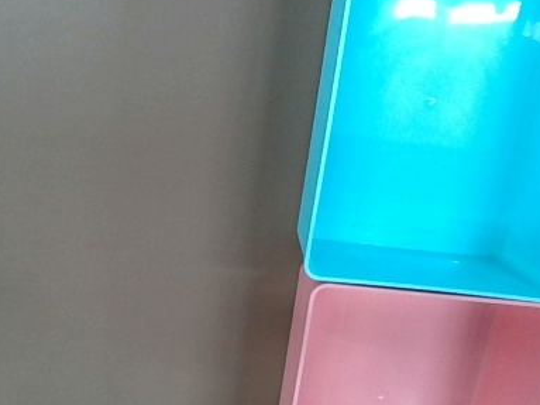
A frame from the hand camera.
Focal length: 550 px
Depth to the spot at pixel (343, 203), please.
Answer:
Approx. 0.579 meters
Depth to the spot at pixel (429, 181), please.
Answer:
Approx. 0.584 meters
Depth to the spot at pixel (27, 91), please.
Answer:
Approx. 0.516 meters
